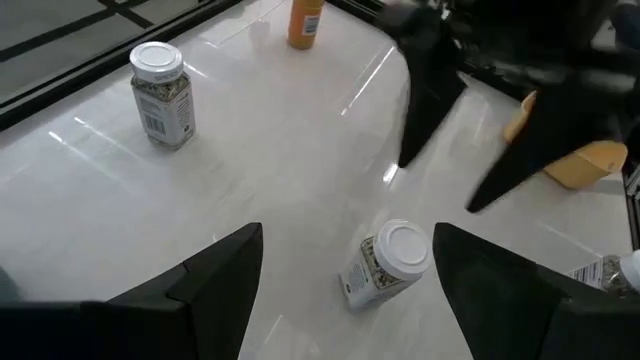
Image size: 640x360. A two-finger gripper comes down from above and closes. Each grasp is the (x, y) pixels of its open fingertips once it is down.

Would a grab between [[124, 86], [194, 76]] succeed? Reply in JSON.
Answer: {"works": true}

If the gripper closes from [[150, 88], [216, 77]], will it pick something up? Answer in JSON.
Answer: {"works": false, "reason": "finger_hits_object"}

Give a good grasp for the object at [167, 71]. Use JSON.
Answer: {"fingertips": [[123, 91], [195, 73]]}

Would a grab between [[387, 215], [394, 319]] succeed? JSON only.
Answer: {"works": true}

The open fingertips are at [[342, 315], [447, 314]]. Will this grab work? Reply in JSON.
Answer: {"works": false, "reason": "misses"}

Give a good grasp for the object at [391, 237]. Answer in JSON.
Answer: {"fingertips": [[381, 216], [397, 316]]}

